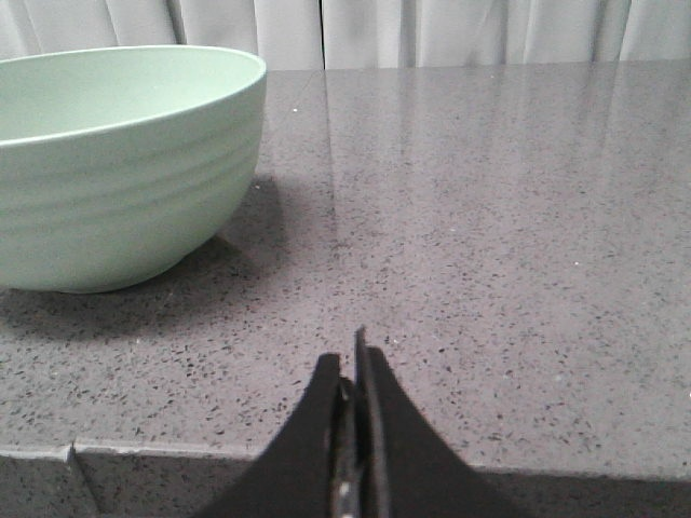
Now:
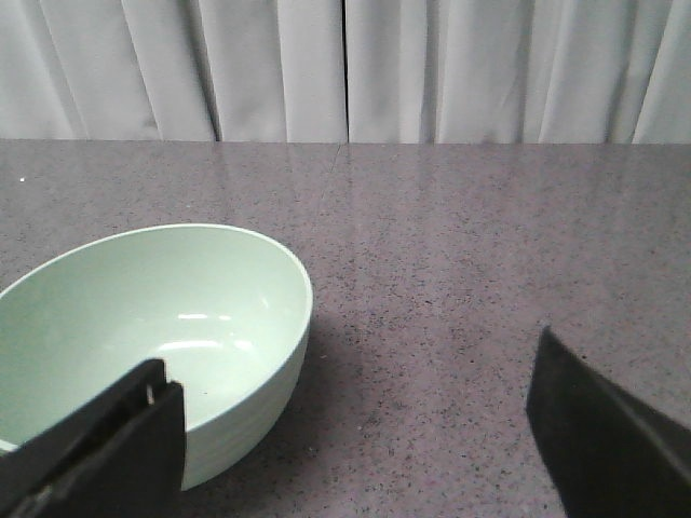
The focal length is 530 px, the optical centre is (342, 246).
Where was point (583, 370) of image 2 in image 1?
on the gripper
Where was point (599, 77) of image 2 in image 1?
out of view
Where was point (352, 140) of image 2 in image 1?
[328, 66]
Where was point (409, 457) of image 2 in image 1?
[385, 268]
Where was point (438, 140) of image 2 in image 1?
[419, 64]
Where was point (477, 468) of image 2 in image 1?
[465, 274]
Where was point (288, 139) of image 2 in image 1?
hidden
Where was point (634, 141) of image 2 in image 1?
[621, 59]
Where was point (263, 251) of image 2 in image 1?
[216, 64]
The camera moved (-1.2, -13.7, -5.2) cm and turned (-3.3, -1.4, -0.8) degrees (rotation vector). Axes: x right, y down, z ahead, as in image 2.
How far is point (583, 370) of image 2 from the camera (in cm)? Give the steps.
Same point in image 1: it moves with the camera, so can't triangulate
Estimated depth ≈ 9.9 cm
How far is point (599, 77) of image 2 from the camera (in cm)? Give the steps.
Same point in image 1: out of view, so can't triangulate
Estimated depth ≈ 67.8 cm
